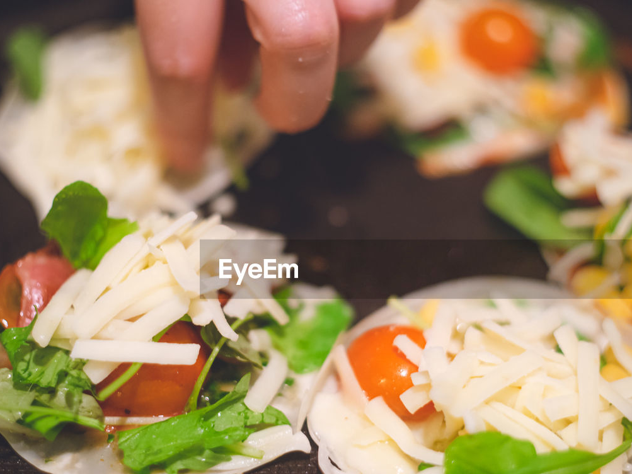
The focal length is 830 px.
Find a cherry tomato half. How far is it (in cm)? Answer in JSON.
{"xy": [157, 381], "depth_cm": 19.6}
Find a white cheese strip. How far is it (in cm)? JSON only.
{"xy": [136, 351], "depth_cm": 18.9}
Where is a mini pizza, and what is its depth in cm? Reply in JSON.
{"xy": [145, 350], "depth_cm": 18.9}
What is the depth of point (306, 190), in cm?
26.5
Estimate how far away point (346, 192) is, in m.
0.266
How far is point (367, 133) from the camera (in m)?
0.284
